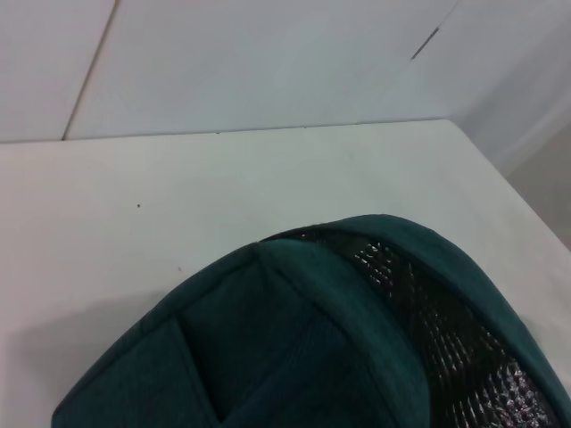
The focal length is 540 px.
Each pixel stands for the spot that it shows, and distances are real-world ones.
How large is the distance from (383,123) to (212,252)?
0.395 meters

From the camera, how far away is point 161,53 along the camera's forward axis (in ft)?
1.259

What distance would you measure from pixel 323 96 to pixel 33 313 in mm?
366

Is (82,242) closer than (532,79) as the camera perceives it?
Yes

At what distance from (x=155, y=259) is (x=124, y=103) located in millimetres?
121

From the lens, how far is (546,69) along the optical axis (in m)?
0.897

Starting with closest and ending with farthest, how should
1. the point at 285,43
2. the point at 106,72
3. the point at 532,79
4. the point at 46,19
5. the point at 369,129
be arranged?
the point at 46,19 < the point at 106,72 < the point at 285,43 < the point at 369,129 < the point at 532,79

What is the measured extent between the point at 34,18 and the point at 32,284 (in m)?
0.154

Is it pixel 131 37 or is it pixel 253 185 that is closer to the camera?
pixel 131 37

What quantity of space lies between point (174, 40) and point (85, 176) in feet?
0.388

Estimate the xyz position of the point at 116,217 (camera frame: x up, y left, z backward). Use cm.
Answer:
(0.0, 11.8, -39.3)

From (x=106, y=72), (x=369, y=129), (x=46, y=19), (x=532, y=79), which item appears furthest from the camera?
(x=532, y=79)

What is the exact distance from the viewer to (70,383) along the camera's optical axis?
0.303m

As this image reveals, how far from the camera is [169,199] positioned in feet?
1.421

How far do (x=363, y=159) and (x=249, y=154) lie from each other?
0.177 metres

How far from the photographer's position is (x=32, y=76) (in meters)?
0.343

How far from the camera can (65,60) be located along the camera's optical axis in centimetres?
34.5

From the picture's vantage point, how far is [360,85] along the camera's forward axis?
1.952ft

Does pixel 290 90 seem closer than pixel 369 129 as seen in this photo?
Yes

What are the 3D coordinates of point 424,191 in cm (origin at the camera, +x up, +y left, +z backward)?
(3.2, -18.1, -68.2)

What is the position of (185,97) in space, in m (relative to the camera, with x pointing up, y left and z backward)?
(0.097, 0.077, -0.444)

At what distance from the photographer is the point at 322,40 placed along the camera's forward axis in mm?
477

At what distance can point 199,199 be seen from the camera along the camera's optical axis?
1.480ft
